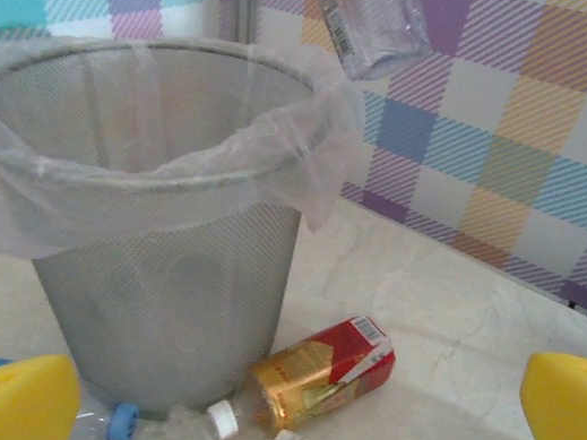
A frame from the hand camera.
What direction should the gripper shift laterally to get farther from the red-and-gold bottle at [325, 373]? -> left
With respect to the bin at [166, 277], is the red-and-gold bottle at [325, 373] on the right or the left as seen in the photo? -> right
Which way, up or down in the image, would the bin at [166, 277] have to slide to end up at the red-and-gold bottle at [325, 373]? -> down
